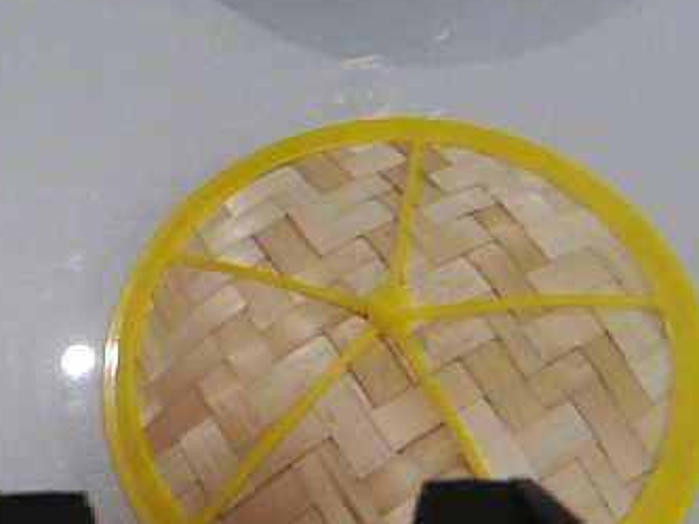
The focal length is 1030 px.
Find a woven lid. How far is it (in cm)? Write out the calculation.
Pixel: (390, 306)
Edges: (133, 502), (672, 258)
Apparent size = sqrt((672 - 133)^2 + (502 - 258)^2) = 592 px
True size: about 21.8 cm
Distance from the camera = focal length * true size / apparent size = 1030 * 21.8 / 592 = 37.9 cm
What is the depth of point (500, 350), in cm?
36.2
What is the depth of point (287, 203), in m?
0.419
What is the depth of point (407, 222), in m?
0.400
